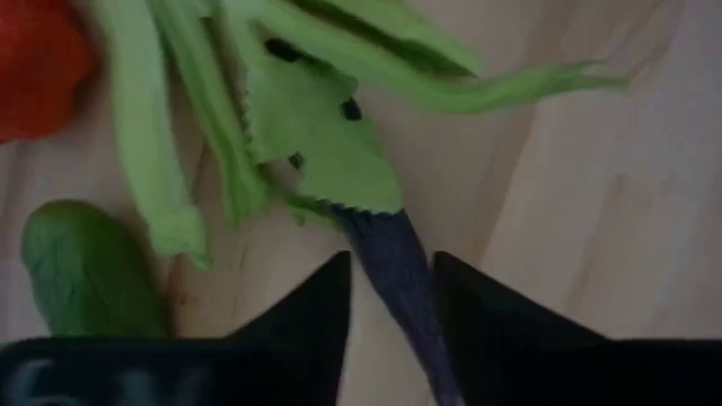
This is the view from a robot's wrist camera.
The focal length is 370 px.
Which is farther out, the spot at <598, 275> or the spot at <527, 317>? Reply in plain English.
Probably the spot at <598, 275>.

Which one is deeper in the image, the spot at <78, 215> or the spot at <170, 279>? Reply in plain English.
My answer is the spot at <170, 279>.

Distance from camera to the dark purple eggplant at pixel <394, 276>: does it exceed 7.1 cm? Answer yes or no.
yes

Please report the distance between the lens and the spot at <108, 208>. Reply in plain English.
16.7 cm or so.

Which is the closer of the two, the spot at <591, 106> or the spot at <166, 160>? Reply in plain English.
Going with the spot at <166, 160>.

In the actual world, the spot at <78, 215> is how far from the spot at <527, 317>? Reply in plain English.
My estimate is 16.3 cm.

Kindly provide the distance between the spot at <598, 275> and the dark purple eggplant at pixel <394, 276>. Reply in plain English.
Close to 10.5 cm.

